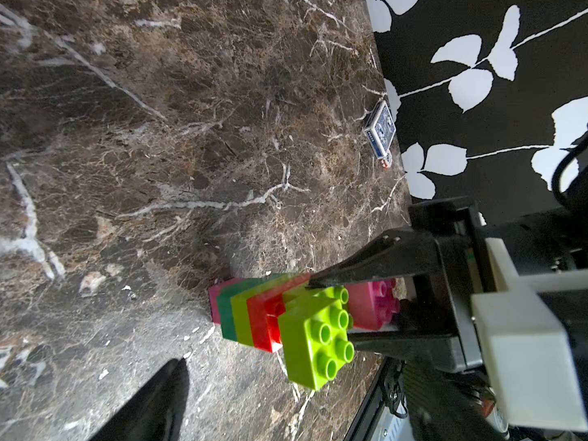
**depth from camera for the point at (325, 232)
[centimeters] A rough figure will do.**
39 cm.

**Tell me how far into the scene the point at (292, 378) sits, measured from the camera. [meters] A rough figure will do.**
0.14 m.

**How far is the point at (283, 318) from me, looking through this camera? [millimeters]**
139 mm.

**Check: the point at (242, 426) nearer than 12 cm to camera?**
No.

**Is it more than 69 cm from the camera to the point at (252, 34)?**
No.

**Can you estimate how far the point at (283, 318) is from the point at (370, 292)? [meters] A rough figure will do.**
0.07 m.

